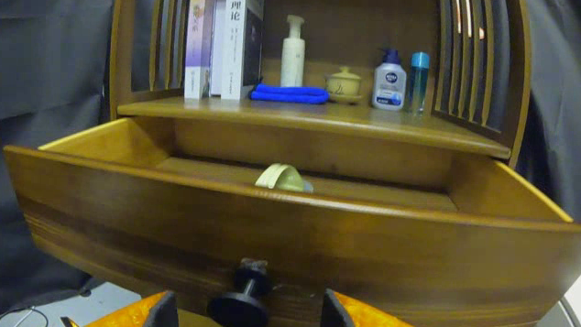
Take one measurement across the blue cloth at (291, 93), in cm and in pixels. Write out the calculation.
Real size ≈ 13.1 cm
Edges: (252, 91), (328, 96)
Size in the image = √((328 - 252)² + (96 - 91)²) = 76 px
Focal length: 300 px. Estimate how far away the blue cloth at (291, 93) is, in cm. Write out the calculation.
Depth = focal length × real size / size in the image = 300 × 13.1 / 76 = 51.7 cm
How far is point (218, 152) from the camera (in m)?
0.50
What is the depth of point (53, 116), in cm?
73.5
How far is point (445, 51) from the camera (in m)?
0.48
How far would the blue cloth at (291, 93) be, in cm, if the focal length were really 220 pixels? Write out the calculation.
Depth = focal length × real size / size in the image = 220 × 13.1 / 76 = 37.9 cm
